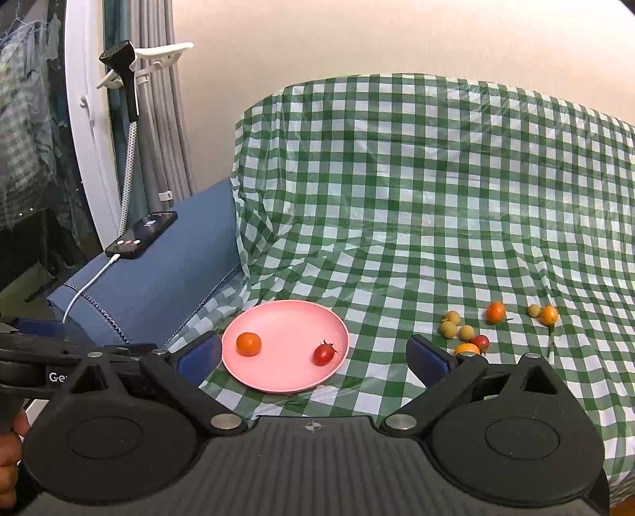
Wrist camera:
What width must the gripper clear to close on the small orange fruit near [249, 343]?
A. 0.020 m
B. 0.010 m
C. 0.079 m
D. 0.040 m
D
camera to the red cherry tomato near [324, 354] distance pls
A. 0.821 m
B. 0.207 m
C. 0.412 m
C
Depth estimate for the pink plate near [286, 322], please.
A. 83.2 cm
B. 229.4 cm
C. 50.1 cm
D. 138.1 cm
C
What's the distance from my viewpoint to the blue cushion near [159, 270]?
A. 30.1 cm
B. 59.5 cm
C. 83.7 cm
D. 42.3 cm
D
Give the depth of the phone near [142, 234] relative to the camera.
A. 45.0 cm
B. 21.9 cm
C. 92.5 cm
A
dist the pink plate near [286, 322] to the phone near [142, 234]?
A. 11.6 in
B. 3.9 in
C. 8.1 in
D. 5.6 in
A
